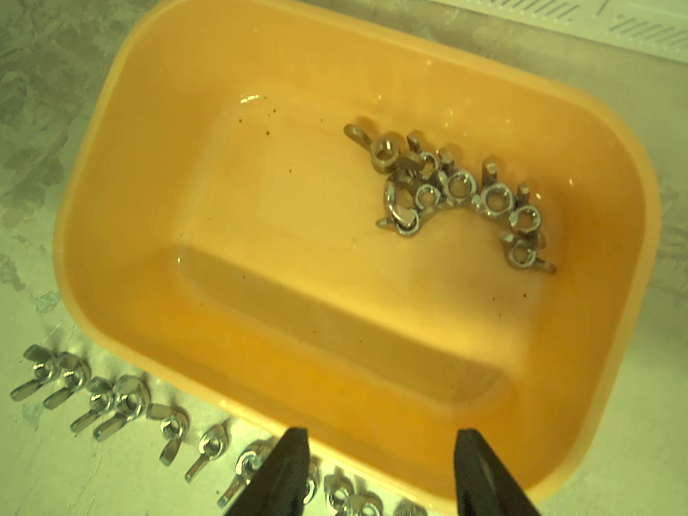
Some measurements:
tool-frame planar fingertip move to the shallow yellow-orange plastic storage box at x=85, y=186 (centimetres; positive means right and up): [-14.0, 4.9]
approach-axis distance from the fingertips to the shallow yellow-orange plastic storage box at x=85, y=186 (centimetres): 9.0
